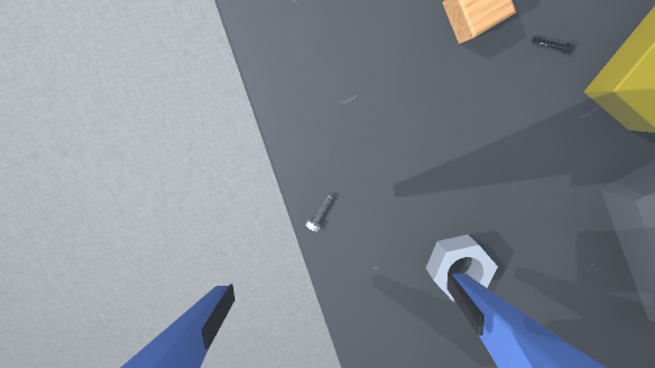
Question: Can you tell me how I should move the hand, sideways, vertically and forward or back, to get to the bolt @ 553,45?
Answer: Right 0.13 meters / up 0.11 meters / forward 0.10 meters

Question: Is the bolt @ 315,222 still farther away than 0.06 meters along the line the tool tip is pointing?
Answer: Yep

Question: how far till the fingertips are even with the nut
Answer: 0.09 meters

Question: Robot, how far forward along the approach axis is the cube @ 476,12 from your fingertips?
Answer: 0.08 meters

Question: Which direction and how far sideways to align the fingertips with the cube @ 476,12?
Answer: Right 0.07 meters

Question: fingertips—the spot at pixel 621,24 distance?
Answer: 0.24 meters

